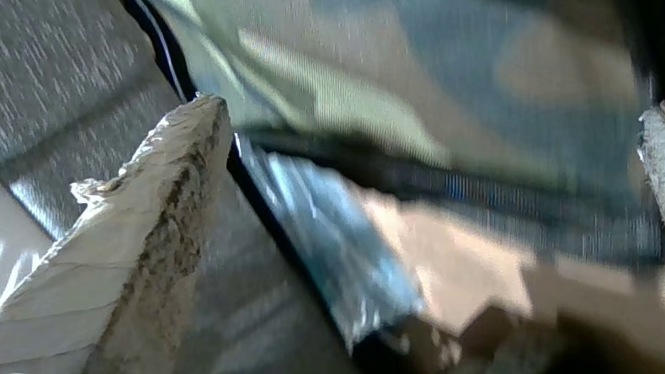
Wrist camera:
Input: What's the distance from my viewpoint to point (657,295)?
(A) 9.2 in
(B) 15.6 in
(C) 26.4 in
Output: B
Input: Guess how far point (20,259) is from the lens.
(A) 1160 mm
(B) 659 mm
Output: B
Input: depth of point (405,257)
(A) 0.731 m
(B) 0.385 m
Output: A
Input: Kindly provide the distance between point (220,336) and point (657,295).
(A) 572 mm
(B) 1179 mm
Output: A
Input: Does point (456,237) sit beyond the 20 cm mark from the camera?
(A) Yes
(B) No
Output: A
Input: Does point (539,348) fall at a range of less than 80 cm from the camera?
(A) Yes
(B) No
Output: A
